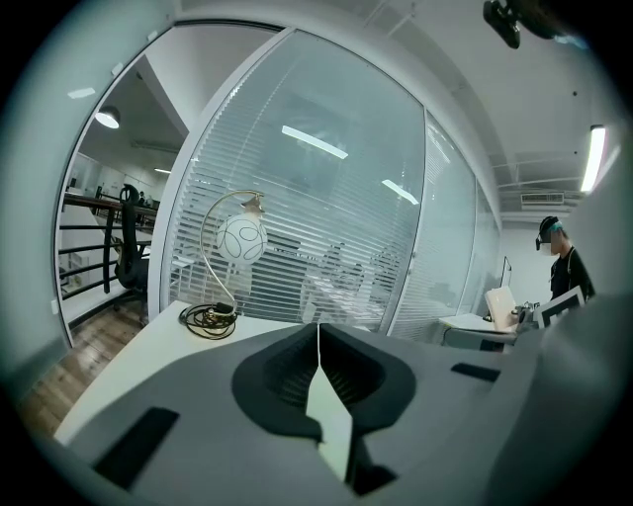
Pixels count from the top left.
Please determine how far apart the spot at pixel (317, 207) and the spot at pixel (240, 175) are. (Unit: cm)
My estimate is 28.4 cm.
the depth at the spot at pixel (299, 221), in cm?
The depth is 50.7 cm.
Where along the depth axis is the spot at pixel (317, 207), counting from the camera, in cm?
Close to 52.4 cm.
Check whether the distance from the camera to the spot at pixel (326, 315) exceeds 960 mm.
No
